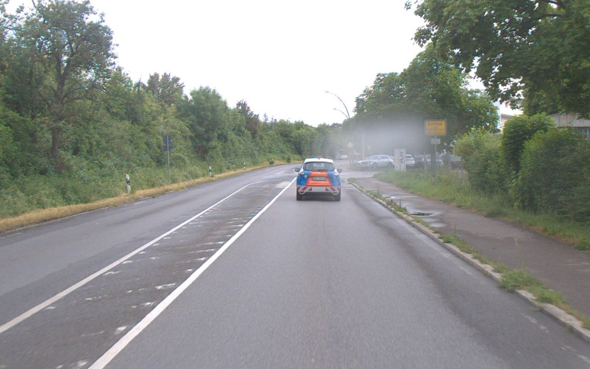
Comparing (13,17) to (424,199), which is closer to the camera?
(13,17)

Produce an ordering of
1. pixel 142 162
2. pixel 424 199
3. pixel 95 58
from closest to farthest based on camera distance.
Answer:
pixel 424 199
pixel 95 58
pixel 142 162

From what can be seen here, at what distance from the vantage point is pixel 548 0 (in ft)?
50.5

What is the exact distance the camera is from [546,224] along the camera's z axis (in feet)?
43.9

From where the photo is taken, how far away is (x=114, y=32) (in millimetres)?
28253

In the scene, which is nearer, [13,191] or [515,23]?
[515,23]

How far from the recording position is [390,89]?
55.9 meters

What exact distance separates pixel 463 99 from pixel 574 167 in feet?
128

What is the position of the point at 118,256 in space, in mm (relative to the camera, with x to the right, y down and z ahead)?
(-2880, 1112, 11166)

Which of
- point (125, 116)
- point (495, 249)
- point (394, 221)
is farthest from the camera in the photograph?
point (125, 116)

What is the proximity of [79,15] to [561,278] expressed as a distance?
76.6ft

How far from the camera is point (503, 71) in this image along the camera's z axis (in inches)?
524

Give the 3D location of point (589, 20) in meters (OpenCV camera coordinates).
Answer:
(5.16, -2.74, 11.32)

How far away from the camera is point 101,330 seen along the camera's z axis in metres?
6.27

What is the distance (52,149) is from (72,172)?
6.54 feet

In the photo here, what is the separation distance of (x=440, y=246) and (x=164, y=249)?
4976 mm

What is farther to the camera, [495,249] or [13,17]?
[13,17]

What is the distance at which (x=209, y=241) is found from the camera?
42.6ft

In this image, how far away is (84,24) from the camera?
2741 centimetres

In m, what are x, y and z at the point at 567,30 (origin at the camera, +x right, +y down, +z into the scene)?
(5.34, -2.86, 12.65)

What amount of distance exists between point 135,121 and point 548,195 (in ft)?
126

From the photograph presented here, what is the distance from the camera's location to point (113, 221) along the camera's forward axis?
18.9 metres

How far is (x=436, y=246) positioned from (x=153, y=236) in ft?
18.9
